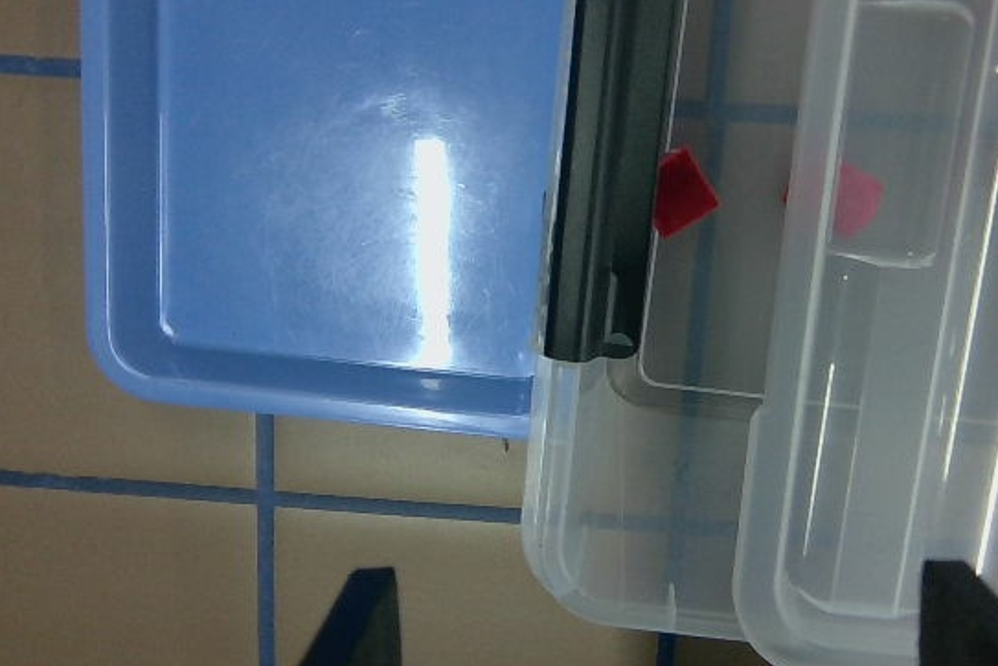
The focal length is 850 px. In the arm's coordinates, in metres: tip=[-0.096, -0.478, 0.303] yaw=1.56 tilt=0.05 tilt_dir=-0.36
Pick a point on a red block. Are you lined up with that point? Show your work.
Red block: pixel (684, 194)
Spot straight below the gripper: (624, 290)
Error right in the image ≈ 0.027 m
Error up in the image ≈ 0.055 m
Image right, in the arm's axes = (cos(yaw), sin(yaw)) = (cos(1.56), sin(1.56)) = (0.011, 1.000)
Image up, in the arm's axes = (-sin(yaw), cos(yaw)) = (-1.000, 0.011)
Move = error right * image right + error up * image up = 0.027 * (0.011, 1.000) + 0.055 * (-1.000, 0.011) = (-0.055, 0.028) m
Target = tip + move = (-0.096, -0.478) + (-0.055, 0.028) = (-0.151, -0.450) m
Distance to move = sqrt((-0.055)^2 + 0.028^2) = 0.062 m
Lined up (within 0.02 m)? 0.062 >= 0.02, so no
